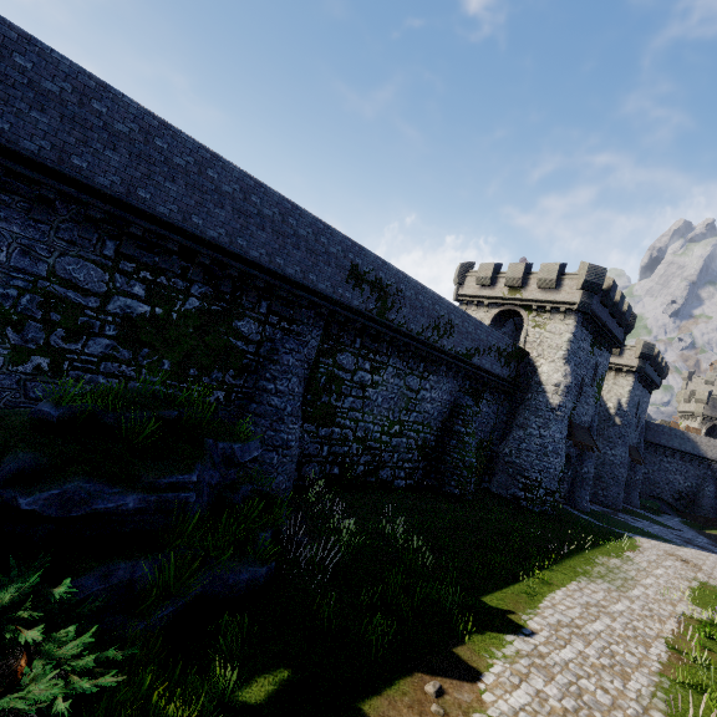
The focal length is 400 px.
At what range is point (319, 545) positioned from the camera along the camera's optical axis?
37.8 ft

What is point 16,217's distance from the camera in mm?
9666

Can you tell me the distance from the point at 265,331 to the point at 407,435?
10.5 metres

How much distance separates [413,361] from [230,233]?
11.5 meters

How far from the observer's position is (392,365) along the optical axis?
1978 centimetres

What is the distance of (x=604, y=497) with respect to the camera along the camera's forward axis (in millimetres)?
39726

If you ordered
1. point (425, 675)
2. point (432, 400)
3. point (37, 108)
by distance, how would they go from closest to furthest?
point (425, 675) < point (37, 108) < point (432, 400)

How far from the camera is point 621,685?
8940 mm

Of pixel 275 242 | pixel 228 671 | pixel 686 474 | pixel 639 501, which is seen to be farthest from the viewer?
pixel 686 474

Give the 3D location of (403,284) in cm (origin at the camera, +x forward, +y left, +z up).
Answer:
(1858, -214, 351)

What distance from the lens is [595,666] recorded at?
30.8ft

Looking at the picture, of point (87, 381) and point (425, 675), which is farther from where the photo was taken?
point (87, 381)

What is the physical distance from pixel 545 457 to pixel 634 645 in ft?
52.8

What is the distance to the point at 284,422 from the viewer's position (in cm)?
1435

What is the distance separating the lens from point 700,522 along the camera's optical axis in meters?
47.4

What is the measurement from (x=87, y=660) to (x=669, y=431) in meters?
64.1

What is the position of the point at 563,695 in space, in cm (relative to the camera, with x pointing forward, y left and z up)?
(802, -408, -668)

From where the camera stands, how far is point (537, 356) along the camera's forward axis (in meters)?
28.6

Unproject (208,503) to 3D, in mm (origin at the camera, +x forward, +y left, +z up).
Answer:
(8700, 3220, -3102)

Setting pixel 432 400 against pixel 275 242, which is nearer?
pixel 275 242

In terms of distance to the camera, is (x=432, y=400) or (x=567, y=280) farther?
(x=567, y=280)

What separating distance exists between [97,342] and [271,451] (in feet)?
20.5

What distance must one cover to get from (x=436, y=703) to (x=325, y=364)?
1172 cm
